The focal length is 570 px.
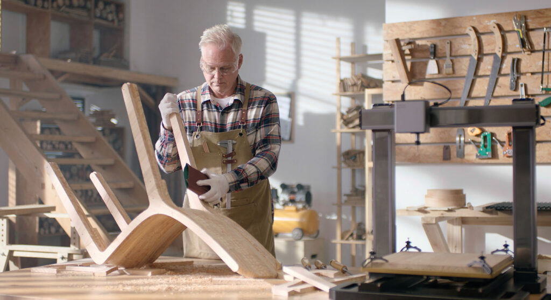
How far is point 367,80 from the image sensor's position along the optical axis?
20.3ft

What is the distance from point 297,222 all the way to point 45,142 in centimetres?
339

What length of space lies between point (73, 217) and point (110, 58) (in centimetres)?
638

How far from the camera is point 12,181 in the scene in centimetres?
569

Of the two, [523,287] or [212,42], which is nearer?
[523,287]

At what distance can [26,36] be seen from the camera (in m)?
7.24

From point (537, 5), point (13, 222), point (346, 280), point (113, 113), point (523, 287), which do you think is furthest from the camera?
point (113, 113)

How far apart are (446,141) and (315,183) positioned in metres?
3.21

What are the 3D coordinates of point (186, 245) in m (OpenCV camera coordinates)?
(-0.35, 0.38, 2.29)

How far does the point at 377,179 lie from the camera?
1419mm

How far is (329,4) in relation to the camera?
22.8ft

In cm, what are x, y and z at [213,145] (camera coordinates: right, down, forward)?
(-25, -2, 232)

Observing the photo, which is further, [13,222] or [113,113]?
[113,113]

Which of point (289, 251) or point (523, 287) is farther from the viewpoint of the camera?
point (289, 251)

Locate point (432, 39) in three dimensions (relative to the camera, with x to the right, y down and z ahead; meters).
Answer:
(1.08, -0.76, 3.93)

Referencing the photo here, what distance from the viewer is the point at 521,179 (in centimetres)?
132

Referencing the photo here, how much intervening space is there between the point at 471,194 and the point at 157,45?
559 cm

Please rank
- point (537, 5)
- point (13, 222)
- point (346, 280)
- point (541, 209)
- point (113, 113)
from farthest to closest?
point (113, 113)
point (13, 222)
point (537, 5)
point (541, 209)
point (346, 280)

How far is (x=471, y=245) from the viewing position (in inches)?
150

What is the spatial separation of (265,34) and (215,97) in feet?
17.0

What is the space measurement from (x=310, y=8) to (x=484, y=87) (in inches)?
144

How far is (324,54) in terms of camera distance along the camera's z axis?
7.02 metres

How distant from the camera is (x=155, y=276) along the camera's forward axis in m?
1.70
